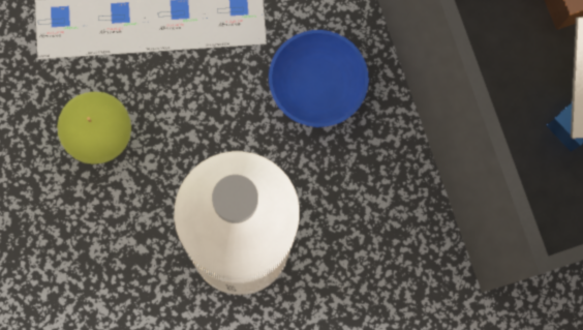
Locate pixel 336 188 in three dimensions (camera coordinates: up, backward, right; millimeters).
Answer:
(-22, -1071, 41)

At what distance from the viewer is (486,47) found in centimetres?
109.5

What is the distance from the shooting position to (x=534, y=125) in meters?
1.08

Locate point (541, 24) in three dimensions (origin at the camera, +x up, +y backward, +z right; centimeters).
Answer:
(13.3, -110.0, 23.7)

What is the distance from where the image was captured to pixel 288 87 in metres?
1.08

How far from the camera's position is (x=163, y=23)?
1.09 m

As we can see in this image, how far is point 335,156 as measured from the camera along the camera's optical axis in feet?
3.53

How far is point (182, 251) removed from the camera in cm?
105.7

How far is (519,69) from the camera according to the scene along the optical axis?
1.09 meters

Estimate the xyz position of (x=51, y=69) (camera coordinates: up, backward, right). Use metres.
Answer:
(0.087, -1.081, -0.220)

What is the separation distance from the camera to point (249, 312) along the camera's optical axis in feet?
3.44

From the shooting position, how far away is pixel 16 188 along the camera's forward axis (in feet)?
3.48
